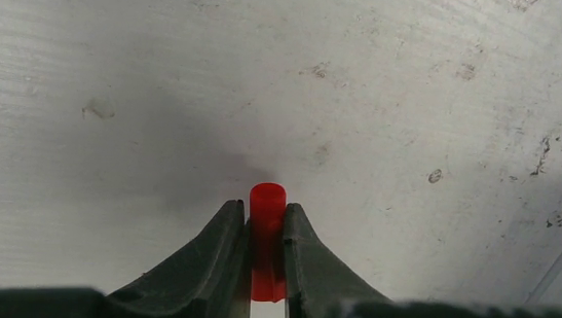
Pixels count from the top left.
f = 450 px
- If I'm looking through this camera, how far away is point (242, 237)?
1: 0.118 metres 2: 0.059 metres 3: 0.029 metres 4: 0.238 metres
- 1
- Which of these is closer to the viewer: point (108, 282) or point (39, 193)?
1: point (108, 282) 2: point (39, 193)
- 2
- So how far away from us is point (236, 10) in this picture?
1: 0.276 metres 2: 0.092 metres 3: 0.133 metres 4: 0.191 metres
- 3
- Please identify which of point (275, 148) and point (77, 19) is nearest the camera.
1: point (275, 148) 2: point (77, 19)
- 2
- Tell me the distance between the camera and point (547, 188).
1: 0.376 metres 2: 0.223 metres
- 2
- How far are point (236, 10) and point (108, 282) from each other?
1: 0.106 metres 2: 0.067 metres 3: 0.272 metres 4: 0.170 metres
- 1
